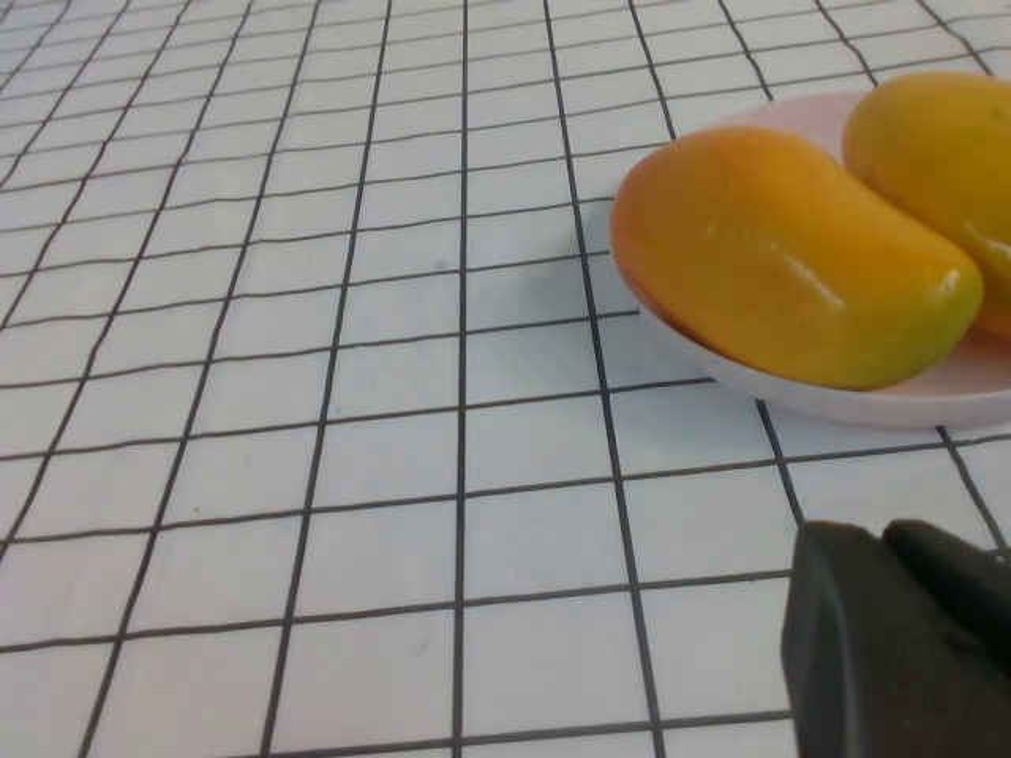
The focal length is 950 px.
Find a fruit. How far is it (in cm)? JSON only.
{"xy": [749, 240], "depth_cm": 28.2}
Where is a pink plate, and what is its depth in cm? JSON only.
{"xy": [967, 390], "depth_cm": 29.5}
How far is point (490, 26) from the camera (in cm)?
57.6
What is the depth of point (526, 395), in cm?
33.2
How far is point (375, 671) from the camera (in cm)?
26.0
